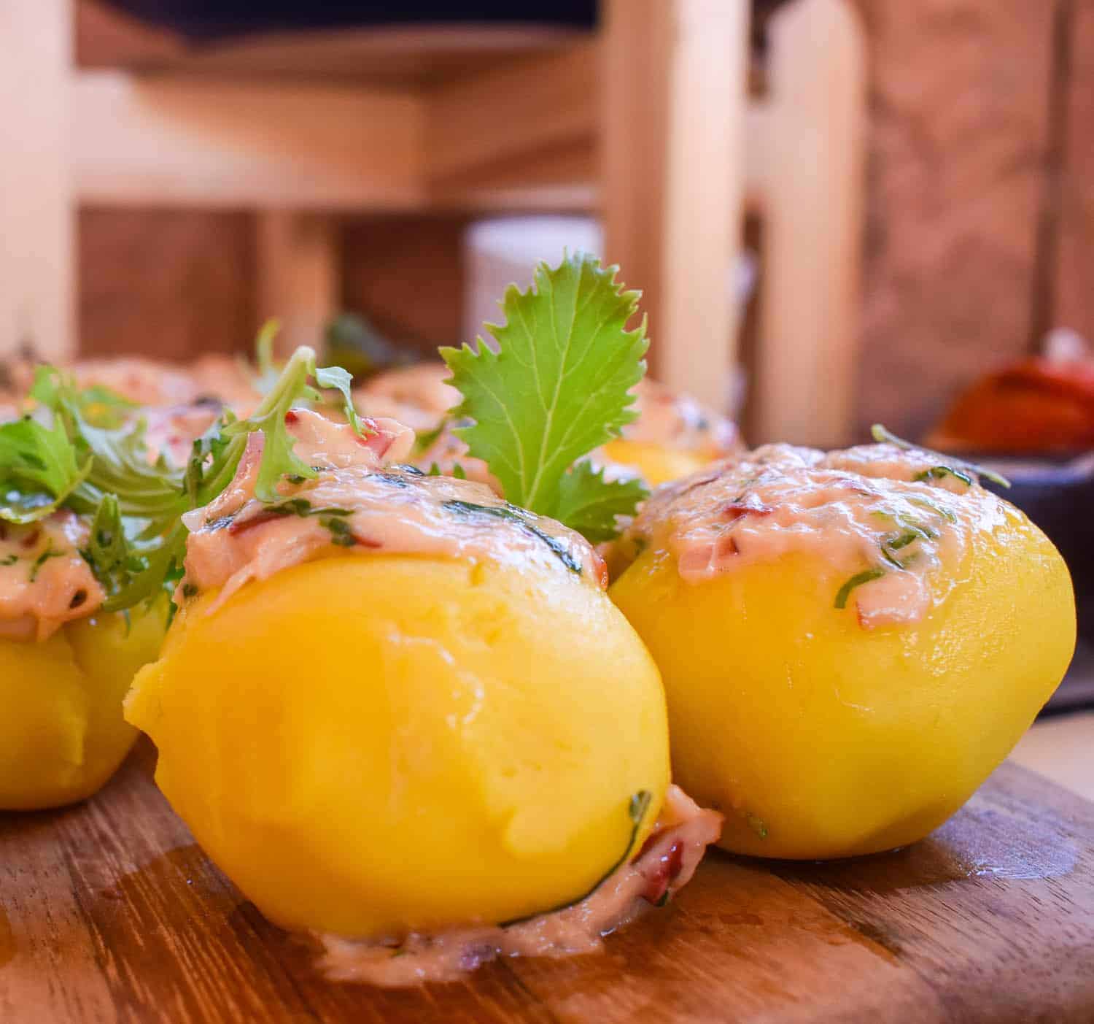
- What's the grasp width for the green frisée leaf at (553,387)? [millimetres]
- I'd estimate 21 mm.
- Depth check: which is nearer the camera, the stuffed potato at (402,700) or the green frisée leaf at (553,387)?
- It's the stuffed potato.
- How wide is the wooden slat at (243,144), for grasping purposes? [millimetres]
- Approximately 36 mm.
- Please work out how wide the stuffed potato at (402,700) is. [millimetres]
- 59 mm, roughly.
